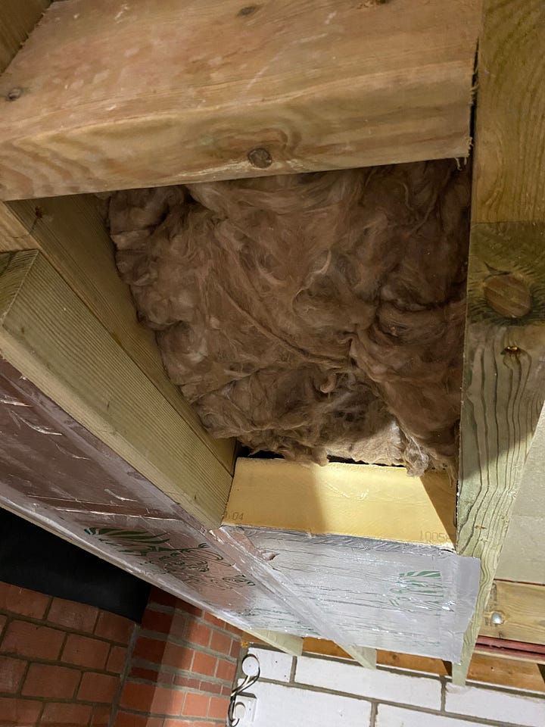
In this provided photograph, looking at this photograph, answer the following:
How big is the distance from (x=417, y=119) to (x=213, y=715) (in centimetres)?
357

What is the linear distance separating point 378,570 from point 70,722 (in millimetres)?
1814

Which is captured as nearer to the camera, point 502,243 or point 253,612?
point 502,243

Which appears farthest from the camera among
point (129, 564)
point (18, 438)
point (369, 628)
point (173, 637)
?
point (173, 637)

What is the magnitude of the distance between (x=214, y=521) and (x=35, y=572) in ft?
4.43

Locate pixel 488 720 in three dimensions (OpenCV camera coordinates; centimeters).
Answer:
(126, 208, 306)

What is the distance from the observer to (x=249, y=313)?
0.73 m

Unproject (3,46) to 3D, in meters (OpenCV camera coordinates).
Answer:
(-0.26, -0.31, 0.51)

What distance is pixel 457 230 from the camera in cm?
59

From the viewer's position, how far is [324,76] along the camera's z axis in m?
0.40

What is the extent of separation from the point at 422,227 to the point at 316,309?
16 centimetres

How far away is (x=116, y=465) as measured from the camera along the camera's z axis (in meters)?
0.83

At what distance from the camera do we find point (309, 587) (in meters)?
1.38

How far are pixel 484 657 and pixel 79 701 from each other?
7.61 feet

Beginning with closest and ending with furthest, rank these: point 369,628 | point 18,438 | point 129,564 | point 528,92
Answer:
point 528,92 < point 18,438 < point 129,564 < point 369,628

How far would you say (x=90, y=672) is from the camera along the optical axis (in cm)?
231

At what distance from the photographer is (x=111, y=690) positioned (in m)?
2.44

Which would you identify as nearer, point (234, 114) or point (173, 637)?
point (234, 114)

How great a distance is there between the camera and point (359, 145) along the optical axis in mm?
415

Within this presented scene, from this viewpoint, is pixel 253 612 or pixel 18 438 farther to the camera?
pixel 253 612

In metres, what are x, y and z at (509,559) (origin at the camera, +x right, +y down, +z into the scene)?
(0.77, 0.64, 1.72)

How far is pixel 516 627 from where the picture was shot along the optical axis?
204 cm

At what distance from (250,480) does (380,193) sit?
679mm
